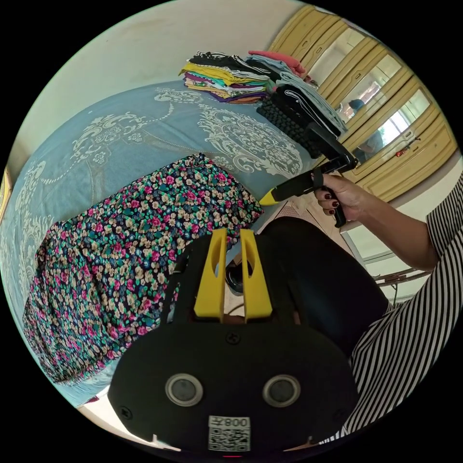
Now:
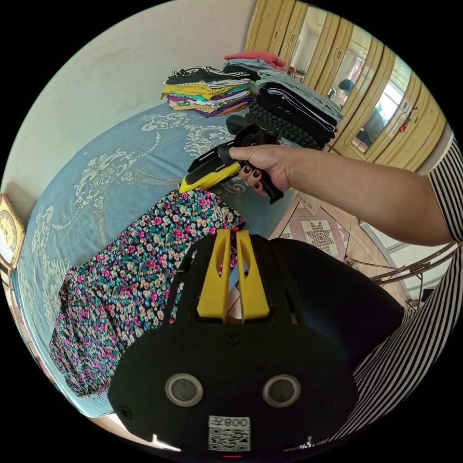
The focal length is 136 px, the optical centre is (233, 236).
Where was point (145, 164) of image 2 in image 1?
[157, 129]
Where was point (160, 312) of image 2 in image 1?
[161, 275]
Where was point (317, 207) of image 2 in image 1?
[303, 208]
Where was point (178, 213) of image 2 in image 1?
[193, 178]
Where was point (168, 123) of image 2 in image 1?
[182, 98]
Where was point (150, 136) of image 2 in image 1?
[162, 106]
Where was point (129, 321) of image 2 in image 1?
[120, 285]
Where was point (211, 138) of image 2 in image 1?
[224, 120]
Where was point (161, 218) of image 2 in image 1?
[174, 179]
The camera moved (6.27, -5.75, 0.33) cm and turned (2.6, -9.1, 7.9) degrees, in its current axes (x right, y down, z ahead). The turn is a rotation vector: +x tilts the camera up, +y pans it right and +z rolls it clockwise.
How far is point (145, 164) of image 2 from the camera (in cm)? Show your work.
Same point in image 1: (157, 129)
Lens distortion: too large to triangulate
Depth ≈ 39.2 cm
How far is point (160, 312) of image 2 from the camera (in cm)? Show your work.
Same point in image 1: (161, 275)
Lens distortion: too large to triangulate
Depth ≈ 21.5 cm
